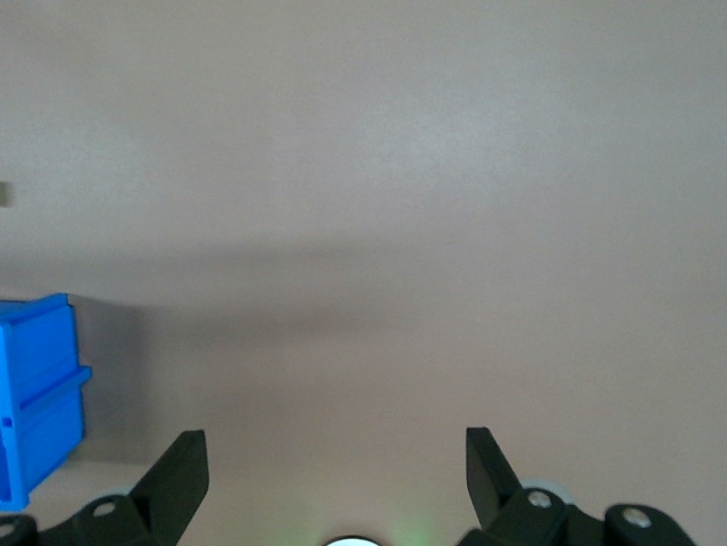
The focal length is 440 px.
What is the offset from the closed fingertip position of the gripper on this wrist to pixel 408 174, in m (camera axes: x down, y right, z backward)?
(-0.198, 0.069, -0.444)

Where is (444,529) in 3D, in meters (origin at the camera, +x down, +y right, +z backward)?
(0.422, 0.130, -0.724)

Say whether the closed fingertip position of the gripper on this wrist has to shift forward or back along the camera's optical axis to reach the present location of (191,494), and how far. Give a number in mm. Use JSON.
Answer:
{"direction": "back", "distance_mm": 27}

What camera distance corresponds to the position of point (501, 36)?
22.31 inches

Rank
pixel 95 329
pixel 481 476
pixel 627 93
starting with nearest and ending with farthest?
pixel 481 476 < pixel 627 93 < pixel 95 329

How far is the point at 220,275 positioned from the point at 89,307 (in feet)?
0.701

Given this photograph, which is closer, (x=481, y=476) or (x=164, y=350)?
(x=481, y=476)

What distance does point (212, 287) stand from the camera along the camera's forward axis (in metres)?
0.649

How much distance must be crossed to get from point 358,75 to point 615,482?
732 mm

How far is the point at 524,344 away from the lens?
0.653 m

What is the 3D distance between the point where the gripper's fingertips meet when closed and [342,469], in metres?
0.599

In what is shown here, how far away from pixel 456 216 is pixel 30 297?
2.126 feet

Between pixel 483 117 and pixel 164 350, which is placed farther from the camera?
pixel 164 350

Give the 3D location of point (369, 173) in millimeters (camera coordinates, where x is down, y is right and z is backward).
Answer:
(-140, 5, -609)

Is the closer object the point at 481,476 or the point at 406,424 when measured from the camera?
the point at 481,476

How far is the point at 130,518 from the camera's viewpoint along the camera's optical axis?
9.9 centimetres

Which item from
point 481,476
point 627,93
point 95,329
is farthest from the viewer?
point 95,329

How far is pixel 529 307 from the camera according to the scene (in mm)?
641

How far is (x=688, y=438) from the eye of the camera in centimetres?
67.6

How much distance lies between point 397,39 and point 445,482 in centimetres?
66.3

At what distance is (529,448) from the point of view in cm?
68.8

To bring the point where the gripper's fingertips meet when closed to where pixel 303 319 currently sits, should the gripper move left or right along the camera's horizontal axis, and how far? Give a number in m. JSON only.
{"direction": "left", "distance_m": 0.082}

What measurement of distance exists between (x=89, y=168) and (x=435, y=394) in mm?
603

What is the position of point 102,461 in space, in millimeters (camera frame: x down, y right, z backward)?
(307, -434, -717)

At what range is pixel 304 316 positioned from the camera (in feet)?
2.147

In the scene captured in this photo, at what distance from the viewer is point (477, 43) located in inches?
22.41

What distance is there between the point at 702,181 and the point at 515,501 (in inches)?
26.54
